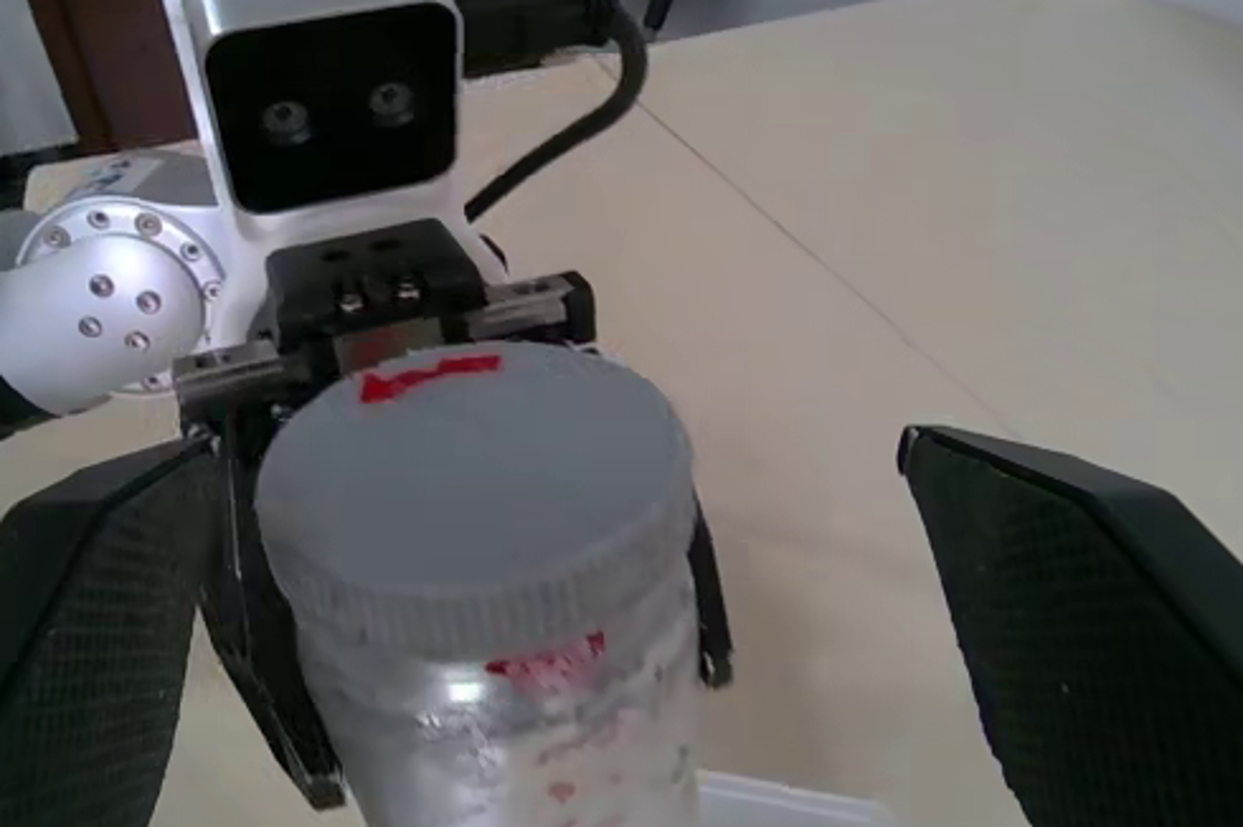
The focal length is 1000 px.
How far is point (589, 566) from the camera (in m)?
0.085
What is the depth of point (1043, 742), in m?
0.078
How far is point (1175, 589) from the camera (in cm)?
6.5
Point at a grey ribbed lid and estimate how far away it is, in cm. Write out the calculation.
Position in the image: (462, 506)
Endpoints: (262, 526), (690, 478)
Size in pixels = √((690 - 262)² + (526 - 478)²) = 431 px
Real size ≈ 4.0 cm
Distance = focal length · real size / size in pixels = 1000 · 4.0 / 431 = 9.3 cm
